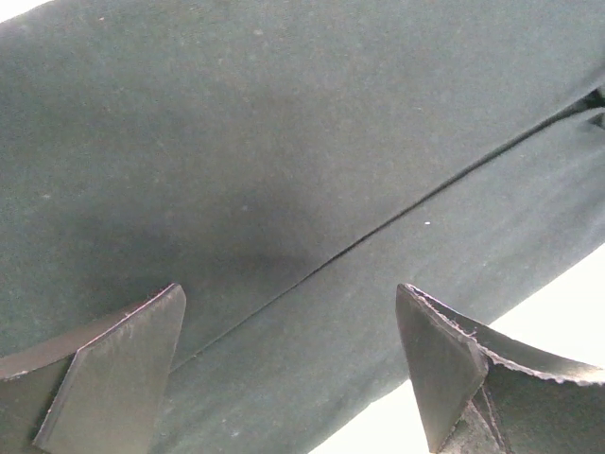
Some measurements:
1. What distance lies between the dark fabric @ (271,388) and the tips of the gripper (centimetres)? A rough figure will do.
8
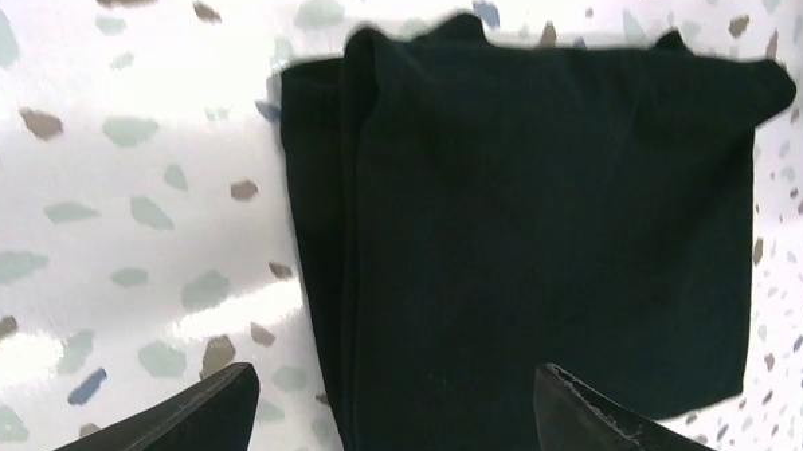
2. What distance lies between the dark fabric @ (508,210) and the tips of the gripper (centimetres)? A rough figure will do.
10
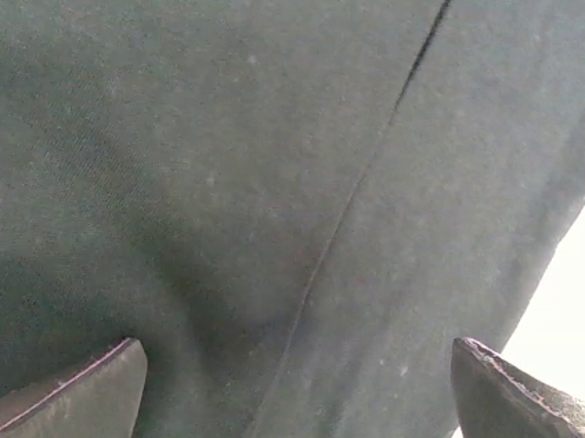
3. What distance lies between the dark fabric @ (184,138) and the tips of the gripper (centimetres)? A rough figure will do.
6
